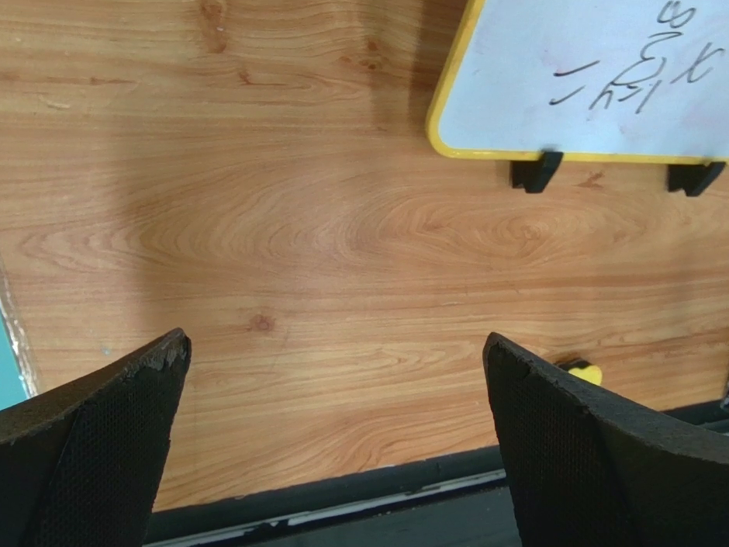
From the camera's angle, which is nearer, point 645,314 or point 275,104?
point 275,104

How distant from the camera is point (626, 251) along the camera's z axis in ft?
1.336

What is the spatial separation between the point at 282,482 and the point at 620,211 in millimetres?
320

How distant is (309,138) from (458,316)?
0.526ft

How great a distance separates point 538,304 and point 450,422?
0.360 ft

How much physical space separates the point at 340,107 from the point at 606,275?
252 millimetres

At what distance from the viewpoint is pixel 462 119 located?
278mm

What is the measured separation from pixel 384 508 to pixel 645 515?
330 millimetres

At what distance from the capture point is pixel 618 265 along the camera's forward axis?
408mm

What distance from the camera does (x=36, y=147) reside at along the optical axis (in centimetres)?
24.1

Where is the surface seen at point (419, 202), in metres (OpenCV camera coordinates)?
(0.035, -0.046, 0.329)

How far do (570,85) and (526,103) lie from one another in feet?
0.089

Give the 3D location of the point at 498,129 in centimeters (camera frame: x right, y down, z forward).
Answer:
(7.6, -8.2, 29.2)

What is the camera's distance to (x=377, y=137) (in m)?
0.309

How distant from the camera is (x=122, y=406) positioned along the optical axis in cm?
10.1

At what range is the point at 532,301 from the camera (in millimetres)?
381

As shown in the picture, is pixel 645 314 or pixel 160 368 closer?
pixel 160 368

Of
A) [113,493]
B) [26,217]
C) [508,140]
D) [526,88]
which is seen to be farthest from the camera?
[508,140]

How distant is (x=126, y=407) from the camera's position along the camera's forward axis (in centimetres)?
10.3

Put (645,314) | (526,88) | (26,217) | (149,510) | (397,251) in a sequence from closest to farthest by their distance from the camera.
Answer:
(149,510), (26,217), (526,88), (397,251), (645,314)

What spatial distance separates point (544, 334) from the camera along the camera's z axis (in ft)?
1.287

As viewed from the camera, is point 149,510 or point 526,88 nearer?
point 149,510

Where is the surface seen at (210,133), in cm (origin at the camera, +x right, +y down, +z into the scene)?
(-8.5, -7.7, 27.2)
